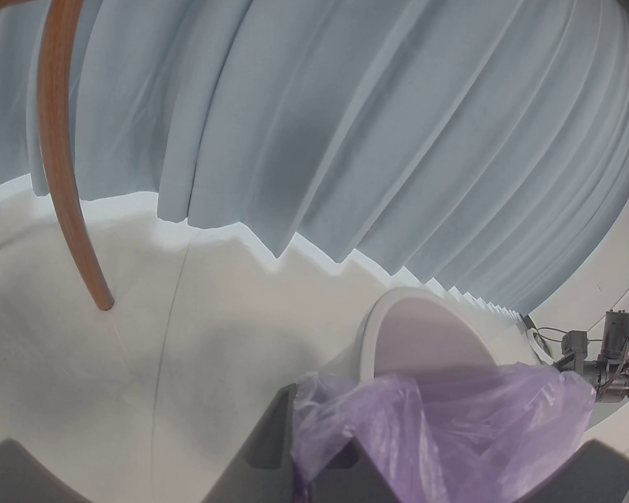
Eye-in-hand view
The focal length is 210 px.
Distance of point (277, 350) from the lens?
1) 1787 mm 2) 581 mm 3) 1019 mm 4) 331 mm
4
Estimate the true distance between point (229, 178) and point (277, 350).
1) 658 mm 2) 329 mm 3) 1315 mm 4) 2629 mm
2
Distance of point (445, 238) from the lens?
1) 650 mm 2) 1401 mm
1
